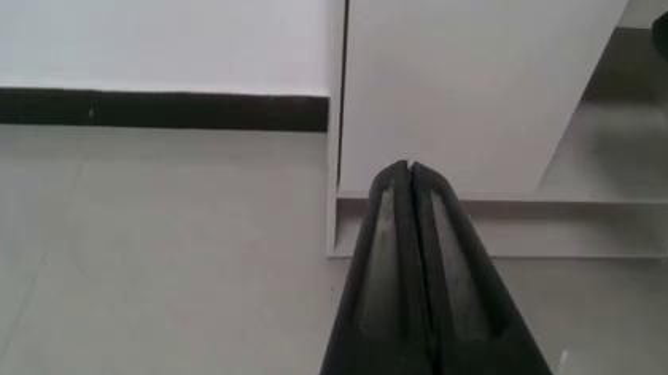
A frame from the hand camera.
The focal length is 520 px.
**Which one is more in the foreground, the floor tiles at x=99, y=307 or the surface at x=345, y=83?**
The surface at x=345, y=83.

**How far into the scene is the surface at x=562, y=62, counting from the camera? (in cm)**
Approximately 53.0 centimetres.

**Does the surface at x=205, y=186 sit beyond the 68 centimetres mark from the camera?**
Yes.

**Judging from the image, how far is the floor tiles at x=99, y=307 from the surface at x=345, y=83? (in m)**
Approximately 0.469 metres.

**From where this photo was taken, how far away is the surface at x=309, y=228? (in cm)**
Approximately 82.0 centimetres.

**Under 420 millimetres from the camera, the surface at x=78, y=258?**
No.

